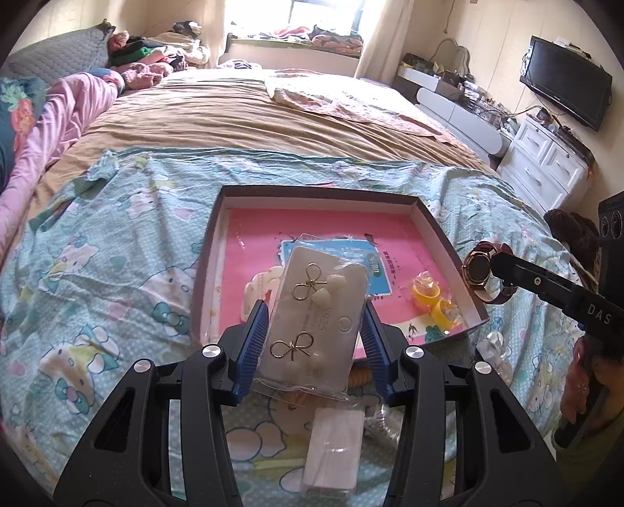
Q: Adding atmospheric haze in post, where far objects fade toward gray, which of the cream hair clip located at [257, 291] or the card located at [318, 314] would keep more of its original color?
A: The card.
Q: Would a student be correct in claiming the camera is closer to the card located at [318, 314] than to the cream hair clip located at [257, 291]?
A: Yes.
